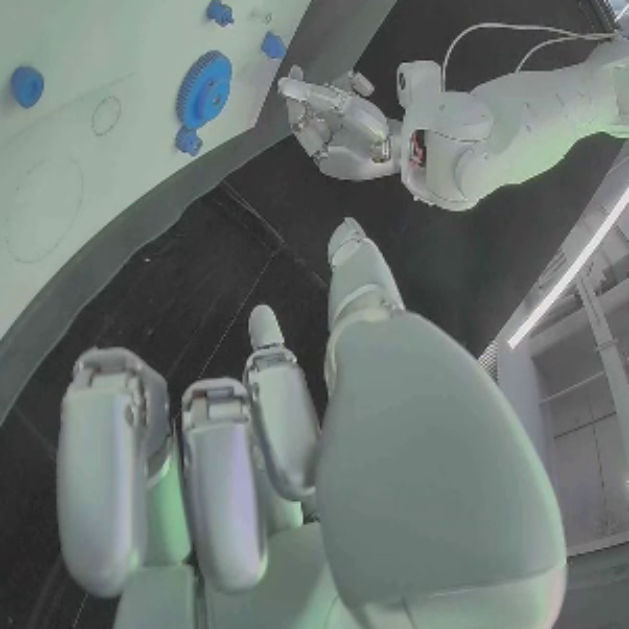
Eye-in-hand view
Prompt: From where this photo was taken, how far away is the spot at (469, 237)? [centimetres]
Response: 105.4 cm

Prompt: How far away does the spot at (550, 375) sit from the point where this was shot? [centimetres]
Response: 219.3 cm

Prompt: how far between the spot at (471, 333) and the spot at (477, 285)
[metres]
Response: 0.220 m

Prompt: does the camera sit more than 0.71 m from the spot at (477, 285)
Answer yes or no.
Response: yes

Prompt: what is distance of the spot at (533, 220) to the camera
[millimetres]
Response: 982 mm

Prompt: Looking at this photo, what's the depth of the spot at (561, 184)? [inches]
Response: 35.4 in

